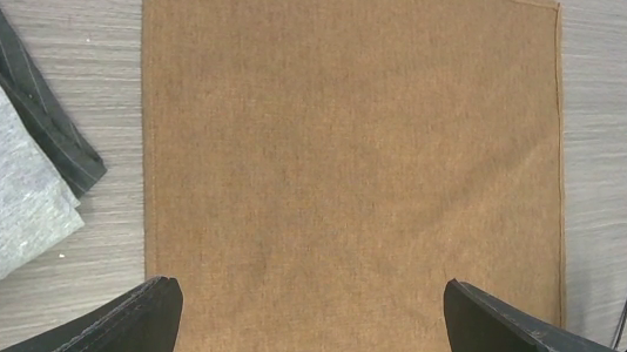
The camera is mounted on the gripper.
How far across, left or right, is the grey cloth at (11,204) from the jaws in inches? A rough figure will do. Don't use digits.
Seven inches to the left.
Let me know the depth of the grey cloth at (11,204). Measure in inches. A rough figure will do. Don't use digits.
Eleven inches.
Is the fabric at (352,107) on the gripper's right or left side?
Right.
